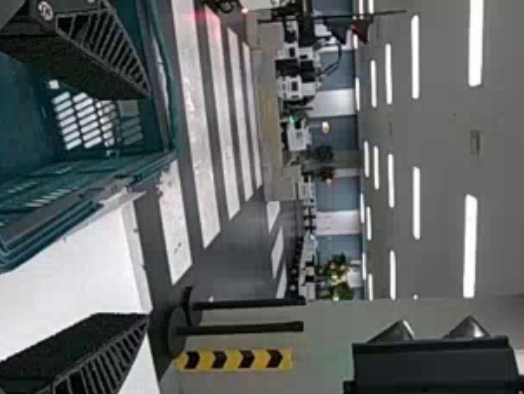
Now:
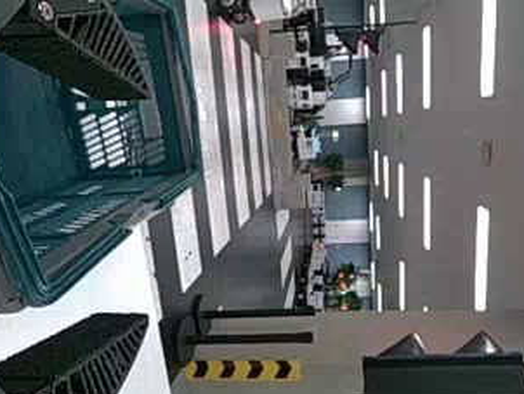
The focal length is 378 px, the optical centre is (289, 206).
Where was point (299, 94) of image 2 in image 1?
[288, 85]
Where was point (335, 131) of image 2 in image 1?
[325, 122]
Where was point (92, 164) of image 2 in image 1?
[67, 144]
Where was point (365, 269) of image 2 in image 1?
[356, 260]
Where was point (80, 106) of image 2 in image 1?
[53, 85]
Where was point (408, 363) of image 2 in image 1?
[397, 349]
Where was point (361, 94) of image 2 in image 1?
[351, 85]
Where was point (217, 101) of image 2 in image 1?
[205, 92]
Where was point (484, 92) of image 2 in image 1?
[473, 82]
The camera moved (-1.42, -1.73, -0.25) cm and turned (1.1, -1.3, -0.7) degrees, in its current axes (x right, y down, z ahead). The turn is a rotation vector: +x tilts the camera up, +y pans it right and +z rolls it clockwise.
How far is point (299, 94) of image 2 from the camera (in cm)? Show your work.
Match in image 1: (288, 85)
Lens distortion: small
With the camera's turn undone = (288, 85) rotated by (-1.1, 1.3, 0.7) degrees = (298, 93)
Parallax in x = 298 − 299 = -1 px, too small to triangulate
Estimated depth ≈ 890.8 cm
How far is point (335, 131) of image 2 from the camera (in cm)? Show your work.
Match in image 1: (325, 122)
Lens distortion: small
With the camera's turn undone = (325, 122) rotated by (-1.1, 1.3, 0.7) degrees = (334, 130)
Parallax in x = 334 − 335 = -1 px, too small to triangulate
Estimated depth ≈ 1113.2 cm
